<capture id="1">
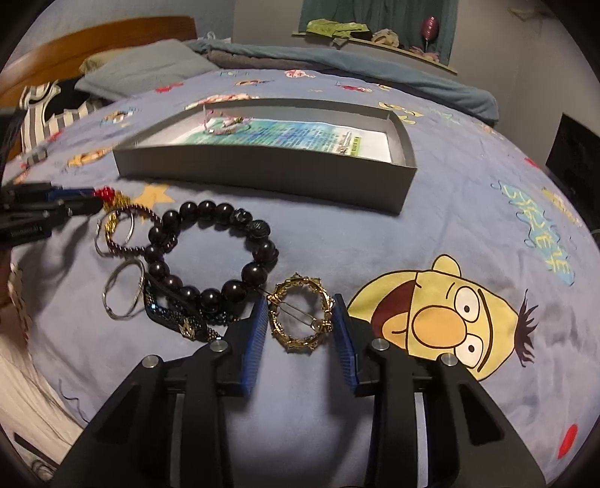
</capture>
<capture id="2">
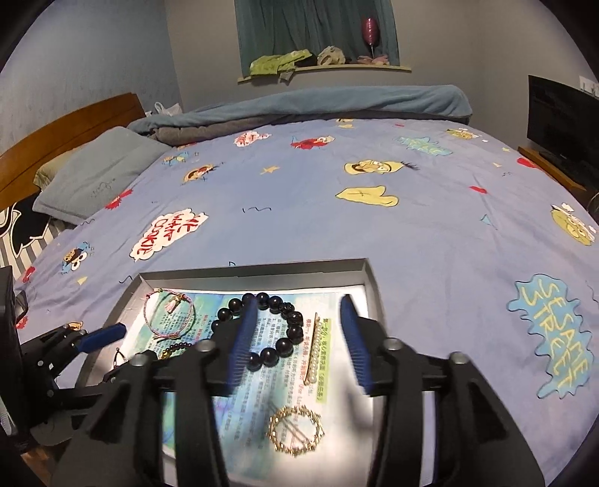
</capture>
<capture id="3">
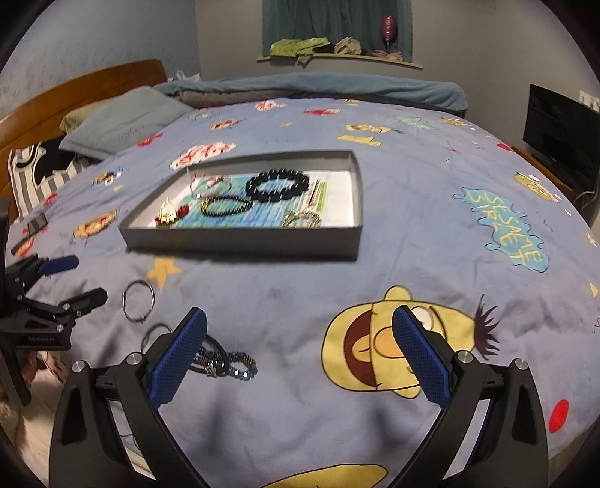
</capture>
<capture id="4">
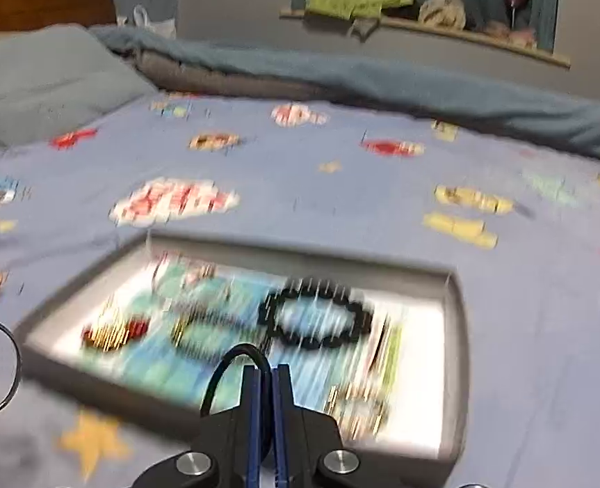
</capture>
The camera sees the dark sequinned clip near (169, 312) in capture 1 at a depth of 12.3 centimeters.
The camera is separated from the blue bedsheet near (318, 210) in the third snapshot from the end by 34.3 centimeters.
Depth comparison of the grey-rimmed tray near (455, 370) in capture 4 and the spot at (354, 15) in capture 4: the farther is the spot at (354, 15) in capture 4.
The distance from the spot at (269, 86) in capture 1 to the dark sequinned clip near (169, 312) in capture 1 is 66.2 centimeters.
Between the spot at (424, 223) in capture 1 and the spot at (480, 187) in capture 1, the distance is 15.8 centimeters.
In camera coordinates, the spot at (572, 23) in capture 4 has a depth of 173.5 centimeters.
